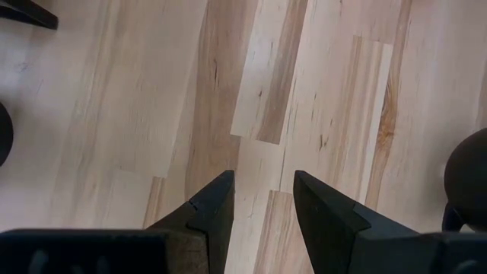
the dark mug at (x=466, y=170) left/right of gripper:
Right
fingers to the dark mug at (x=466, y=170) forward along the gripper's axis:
7.6 cm
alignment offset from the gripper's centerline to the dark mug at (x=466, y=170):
Right 16.3 cm, down 3.3 cm
